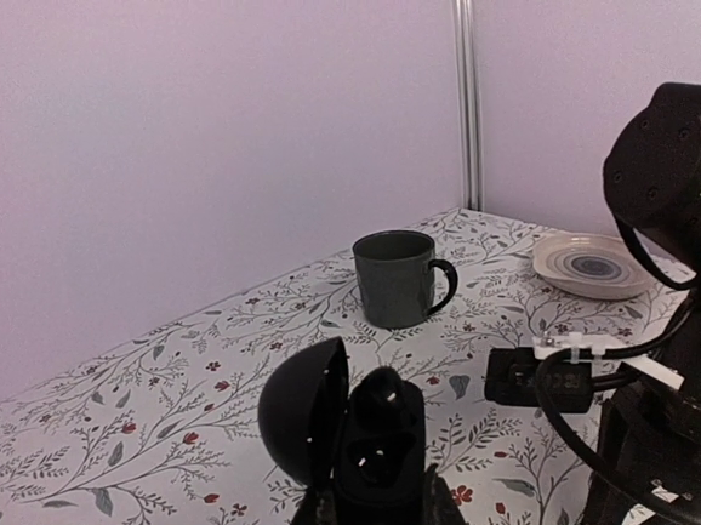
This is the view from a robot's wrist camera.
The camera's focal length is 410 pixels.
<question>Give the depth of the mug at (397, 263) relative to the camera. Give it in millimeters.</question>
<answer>Approx. 412 mm.</answer>
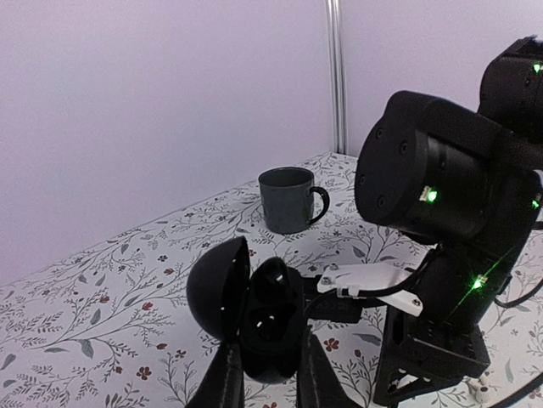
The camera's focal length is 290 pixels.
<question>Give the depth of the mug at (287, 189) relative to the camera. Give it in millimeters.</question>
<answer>Approx. 426 mm.</answer>
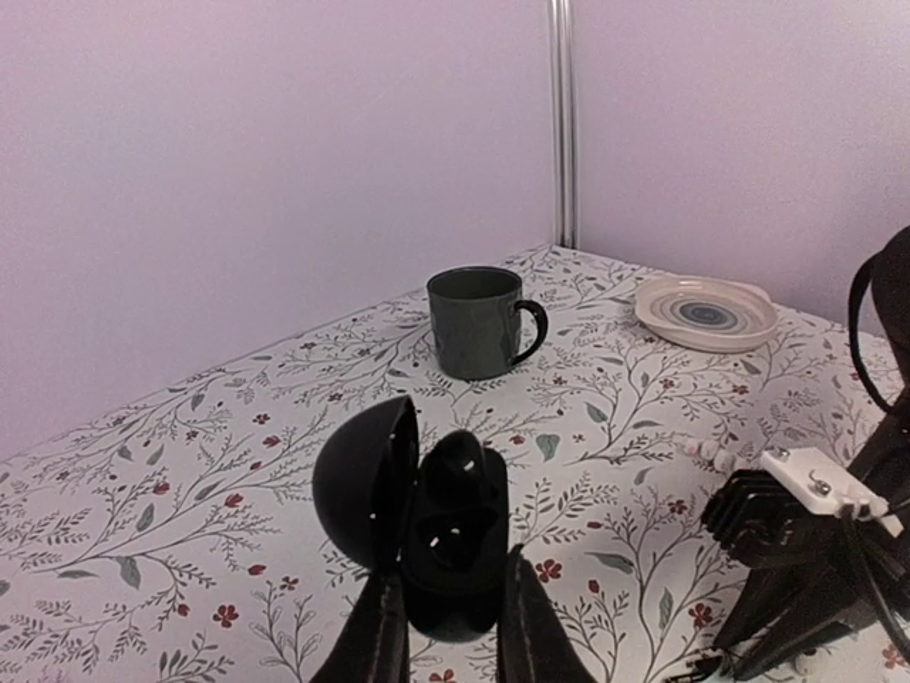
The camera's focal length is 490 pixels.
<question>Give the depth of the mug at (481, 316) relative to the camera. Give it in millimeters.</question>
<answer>Approx. 425 mm.</answer>
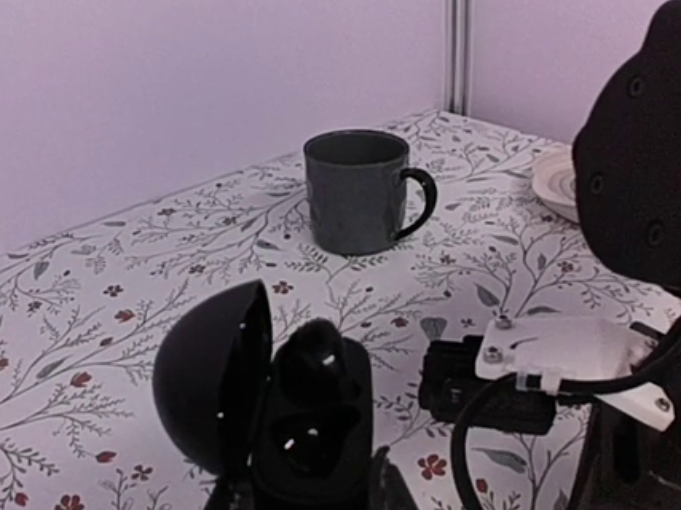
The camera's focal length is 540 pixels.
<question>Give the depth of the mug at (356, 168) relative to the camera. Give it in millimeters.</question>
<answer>Approx. 420 mm.</answer>
